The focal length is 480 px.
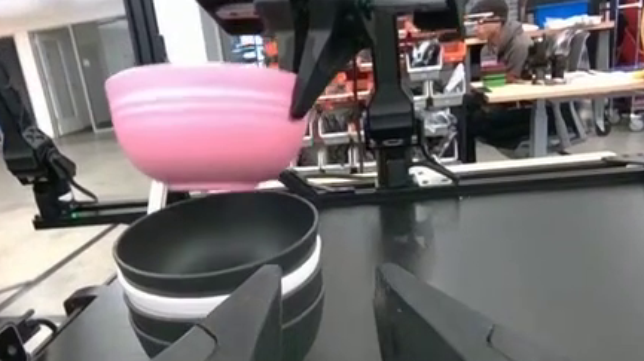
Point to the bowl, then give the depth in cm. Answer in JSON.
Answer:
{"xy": [204, 116], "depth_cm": 28.8}

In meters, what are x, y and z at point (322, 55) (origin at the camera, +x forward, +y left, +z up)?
(0.320, 0.001, 0.081)

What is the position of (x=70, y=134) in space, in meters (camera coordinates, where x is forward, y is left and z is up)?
(4.977, 2.709, 0.498)

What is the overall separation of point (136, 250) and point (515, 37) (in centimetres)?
252.4

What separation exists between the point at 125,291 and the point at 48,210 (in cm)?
64.1

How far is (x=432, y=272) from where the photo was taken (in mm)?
536

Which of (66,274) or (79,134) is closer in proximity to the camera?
(66,274)

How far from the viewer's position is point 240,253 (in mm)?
418

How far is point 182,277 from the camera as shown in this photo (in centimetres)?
28.4

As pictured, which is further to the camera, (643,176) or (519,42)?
(519,42)

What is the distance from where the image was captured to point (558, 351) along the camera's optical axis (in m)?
0.39

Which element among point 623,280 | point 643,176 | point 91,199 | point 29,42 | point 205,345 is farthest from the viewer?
point 29,42

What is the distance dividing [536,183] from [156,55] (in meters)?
0.62

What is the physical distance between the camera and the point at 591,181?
75.3 centimetres

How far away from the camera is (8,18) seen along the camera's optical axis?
4810mm

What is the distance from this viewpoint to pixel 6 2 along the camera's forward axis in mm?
4783

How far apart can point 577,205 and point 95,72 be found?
519.7 centimetres

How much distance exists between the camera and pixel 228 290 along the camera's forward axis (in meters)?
0.29
